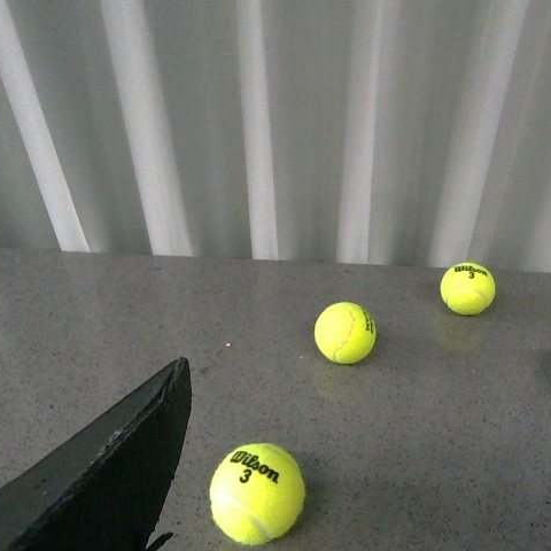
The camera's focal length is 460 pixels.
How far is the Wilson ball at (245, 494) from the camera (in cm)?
32.1
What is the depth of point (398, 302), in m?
0.622
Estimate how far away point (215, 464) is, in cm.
38.8
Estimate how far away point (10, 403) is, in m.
0.432
